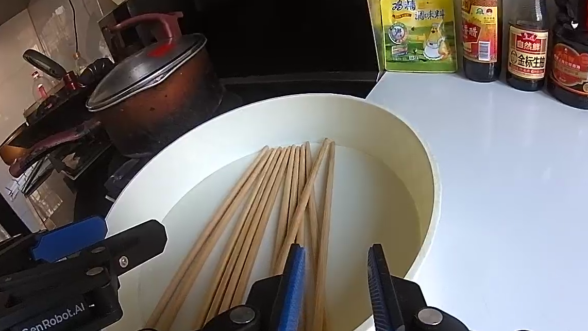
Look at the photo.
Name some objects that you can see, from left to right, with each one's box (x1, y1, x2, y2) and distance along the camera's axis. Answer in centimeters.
- brown cooking pot: [87, 14, 224, 157], 31.9 cm
- wooden chopstick: [147, 146, 270, 328], 28.4 cm
- wooden chopstick: [193, 148, 278, 329], 22.8 cm
- wooden chopstick: [217, 148, 286, 313], 31.2 cm
- wooden chopstick: [230, 151, 288, 307], 27.6 cm

